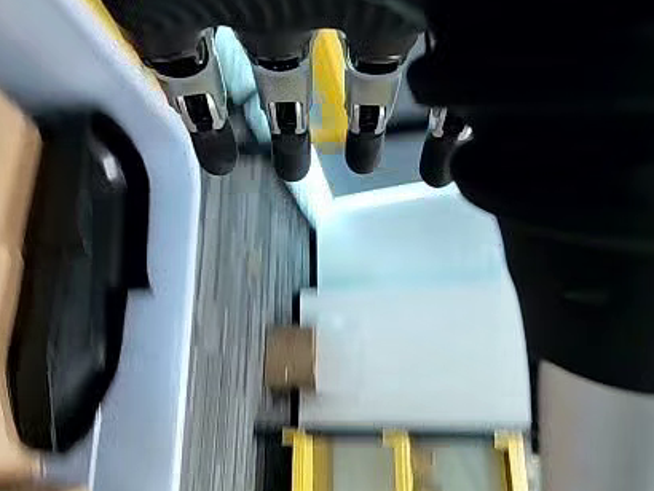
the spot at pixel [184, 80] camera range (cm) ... 13.8
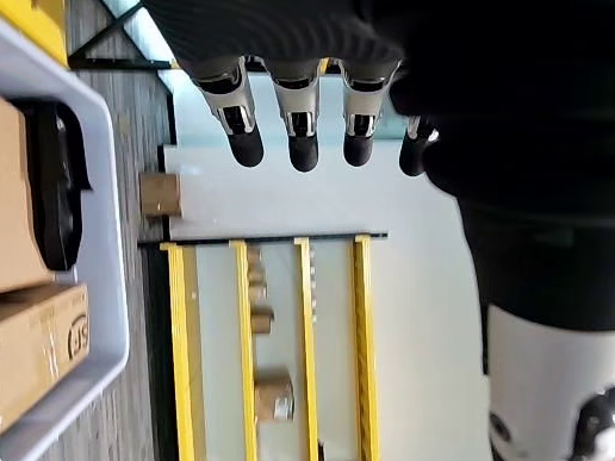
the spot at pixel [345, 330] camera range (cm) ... 181.4
